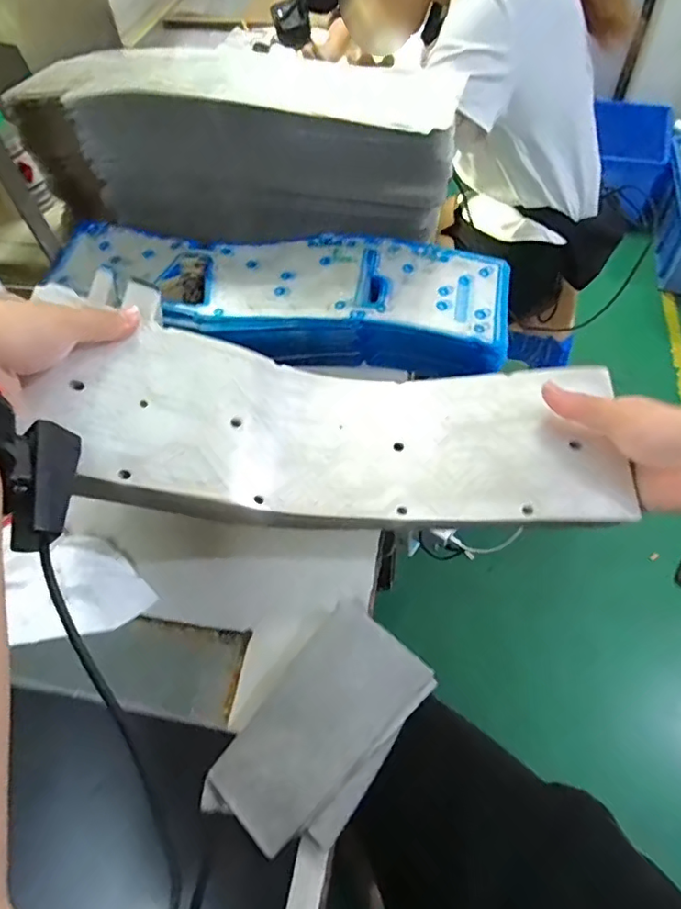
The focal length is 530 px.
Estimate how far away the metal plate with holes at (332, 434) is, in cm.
38.9
